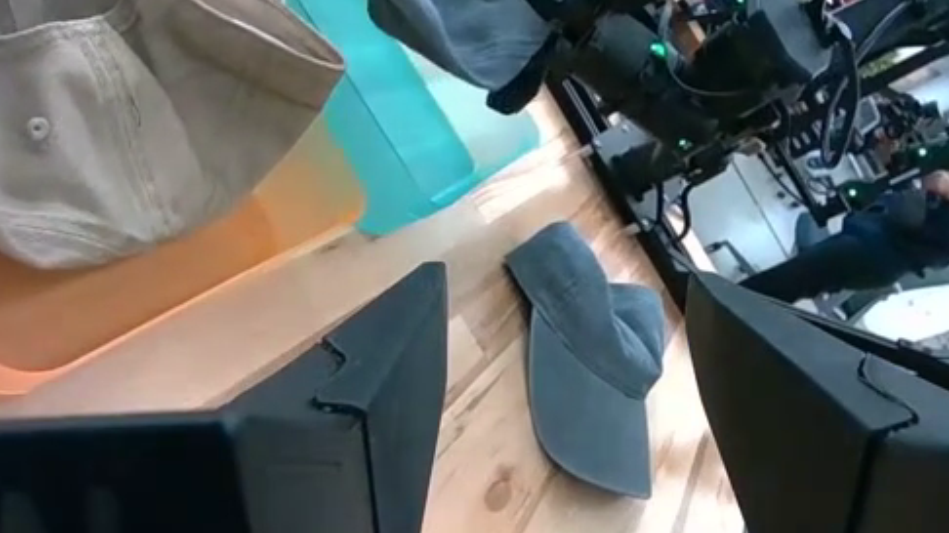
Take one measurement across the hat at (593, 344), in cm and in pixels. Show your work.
Actual size ≈ 20.9 cm
Opposite edges: (576, 232), (617, 492)
Apparent size = √((617 − 576)² + (492 − 232)²) = 263 px
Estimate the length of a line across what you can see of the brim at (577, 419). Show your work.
Actual size ≈ 7.4 cm
Opposite edges: (549, 455), (607, 384)
Apparent size = √((607 − 549)² + (455 − 384)²) = 92 px
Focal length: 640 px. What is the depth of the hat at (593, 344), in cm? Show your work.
Depth = focal length × actual size ÷ apparent size = 640 × 20.9 ÷ 263 = 50.9 cm
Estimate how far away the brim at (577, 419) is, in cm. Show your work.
Depth = focal length × actual size ÷ apparent size = 640 × 7.4 ÷ 92 = 51.5 cm
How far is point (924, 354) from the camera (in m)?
0.683
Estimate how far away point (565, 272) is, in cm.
53.1
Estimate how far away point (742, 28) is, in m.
0.375
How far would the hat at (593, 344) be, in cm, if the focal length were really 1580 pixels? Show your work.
Depth = focal length × actual size ÷ apparent size = 1580 × 20.9 ÷ 263 = 125.6 cm
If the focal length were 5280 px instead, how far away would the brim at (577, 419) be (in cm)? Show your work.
Depth = focal length × actual size ÷ apparent size = 5280 × 7.4 ÷ 92 = 424.7 cm
